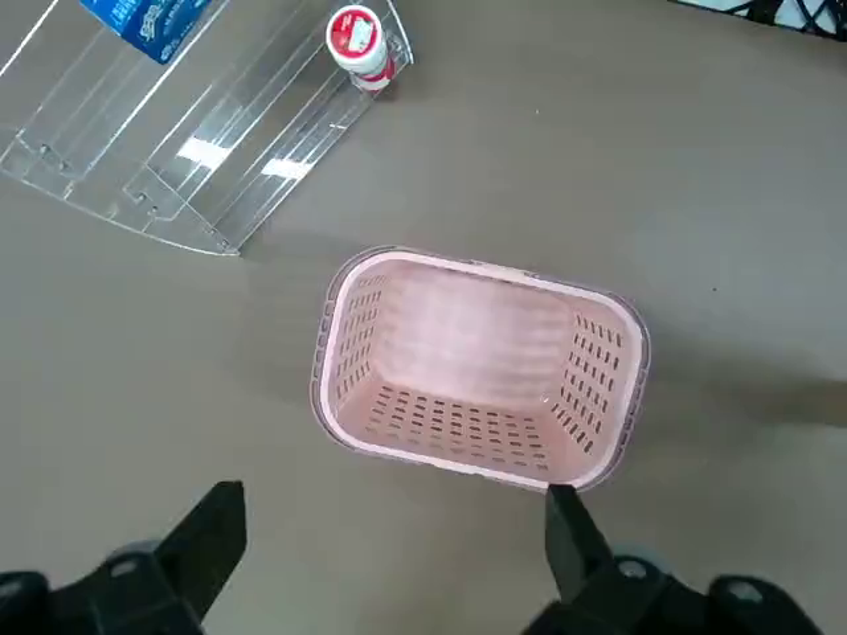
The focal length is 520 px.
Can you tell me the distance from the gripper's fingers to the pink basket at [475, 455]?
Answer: 0.377m
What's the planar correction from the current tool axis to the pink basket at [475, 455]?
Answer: 0.053m right, then 0.127m down
